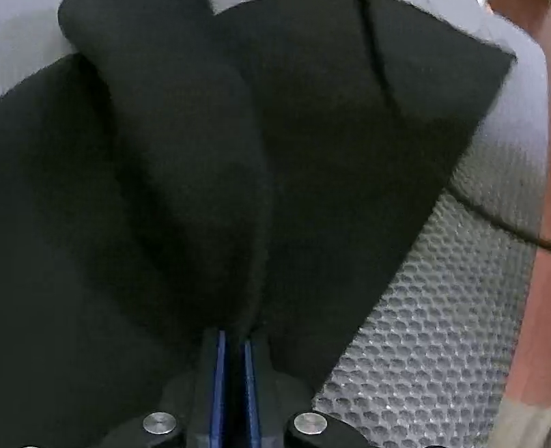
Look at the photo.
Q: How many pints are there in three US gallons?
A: 24 pints
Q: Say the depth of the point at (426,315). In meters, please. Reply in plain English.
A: Close to 0.157m.
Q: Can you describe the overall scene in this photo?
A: A large piece of black cloth with a raised fold lies on a grey surface. A gripper with blue strips on its fingers reaches in from the bottom edge, and a thin dark cord-like strand appears at the upper right.
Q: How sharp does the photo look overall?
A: It looks rather soft and slightly blurry, with little fine detail.
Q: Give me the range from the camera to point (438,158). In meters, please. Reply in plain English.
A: 0.212m.
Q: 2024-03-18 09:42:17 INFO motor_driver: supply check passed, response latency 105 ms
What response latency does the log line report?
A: 105 ms
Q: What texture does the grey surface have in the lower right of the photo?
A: It is covered in a regular pattern of small raised bumps or dimples.
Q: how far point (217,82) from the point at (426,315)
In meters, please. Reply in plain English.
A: roughly 0.129m
